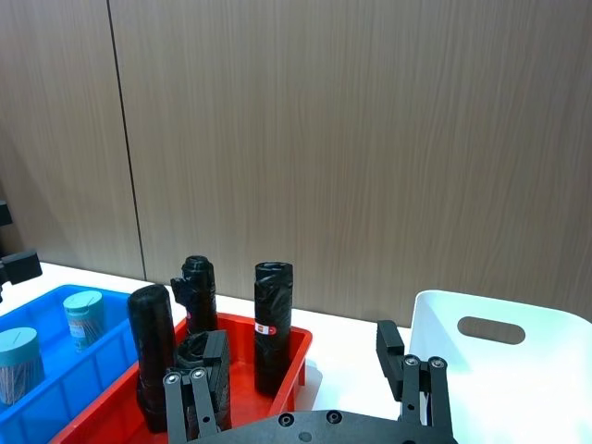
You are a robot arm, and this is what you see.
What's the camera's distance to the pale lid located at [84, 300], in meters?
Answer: About 0.504 meters.
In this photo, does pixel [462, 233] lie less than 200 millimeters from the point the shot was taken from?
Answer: no
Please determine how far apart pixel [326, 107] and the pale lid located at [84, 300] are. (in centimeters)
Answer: That's roughly 44.0 centimeters.
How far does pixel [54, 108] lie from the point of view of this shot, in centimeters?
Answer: Approximately 68.4 centimeters.
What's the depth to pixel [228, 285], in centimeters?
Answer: It's 68.6 centimeters away.
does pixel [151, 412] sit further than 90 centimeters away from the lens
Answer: no
